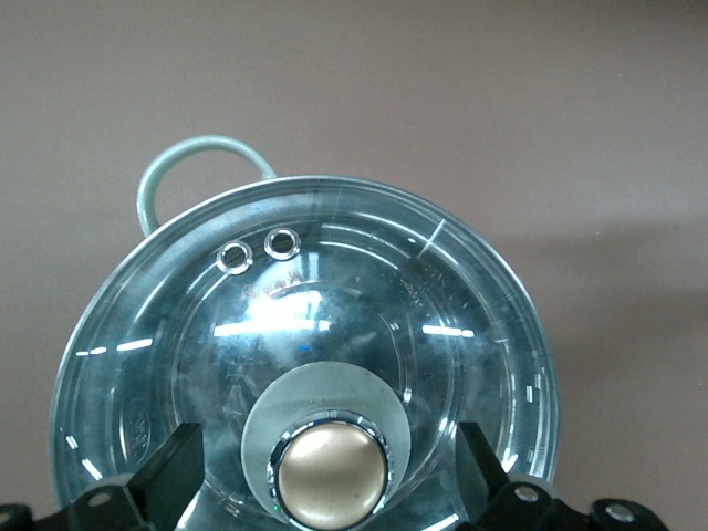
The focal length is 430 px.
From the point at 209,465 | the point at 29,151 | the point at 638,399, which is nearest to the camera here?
the point at 209,465

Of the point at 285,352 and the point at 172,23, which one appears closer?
the point at 285,352

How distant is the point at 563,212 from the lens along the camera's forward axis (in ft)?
1.217

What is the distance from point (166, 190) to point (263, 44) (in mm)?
139

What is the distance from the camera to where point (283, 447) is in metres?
0.155

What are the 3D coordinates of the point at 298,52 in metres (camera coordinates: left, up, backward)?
(0.048, 0.175, -0.343)

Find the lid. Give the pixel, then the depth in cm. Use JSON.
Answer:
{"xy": [311, 366], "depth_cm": 17.7}

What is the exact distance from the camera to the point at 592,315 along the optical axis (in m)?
0.372

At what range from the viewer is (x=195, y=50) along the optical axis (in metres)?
0.332

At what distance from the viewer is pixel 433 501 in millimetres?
207

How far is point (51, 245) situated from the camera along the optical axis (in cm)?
31.4

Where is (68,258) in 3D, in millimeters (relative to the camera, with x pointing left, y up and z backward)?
(215, 9, -315)

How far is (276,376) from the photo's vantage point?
0.631 ft

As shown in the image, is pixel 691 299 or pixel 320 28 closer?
pixel 320 28

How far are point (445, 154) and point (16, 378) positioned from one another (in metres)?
0.369

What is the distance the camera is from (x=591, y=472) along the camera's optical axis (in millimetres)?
368

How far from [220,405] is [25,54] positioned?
1.015 feet

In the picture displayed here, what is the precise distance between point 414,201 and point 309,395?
0.097 meters
